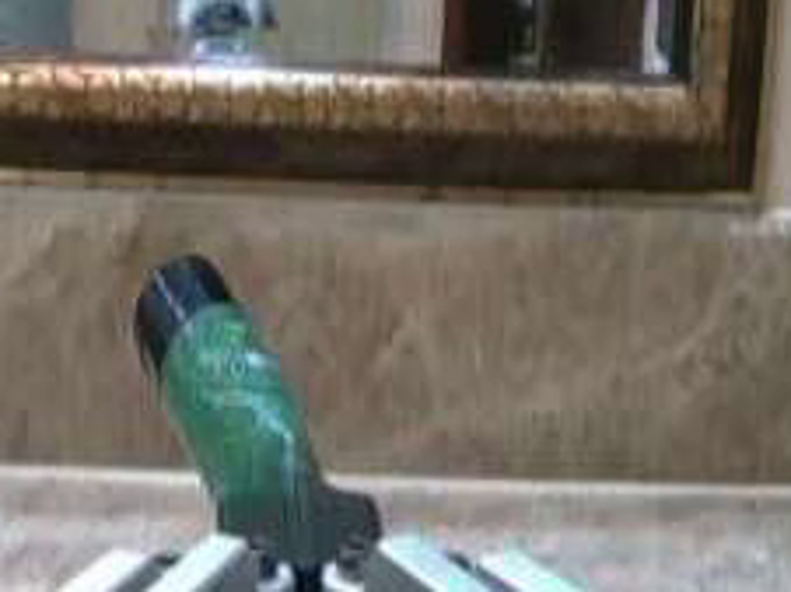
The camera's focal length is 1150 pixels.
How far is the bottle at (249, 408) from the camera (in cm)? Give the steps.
True size ≈ 2.6 cm
Edges: (182, 440), (290, 390)
Size in the image = √((290 − 182)² + (440 − 390)²) = 119 px
Distance from the camera = focal length × true size ÷ size in the image = 1150 × 2.6 ÷ 119 = 25.1 cm
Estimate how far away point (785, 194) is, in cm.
65.9
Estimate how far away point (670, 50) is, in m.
0.65
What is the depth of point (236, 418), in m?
0.24
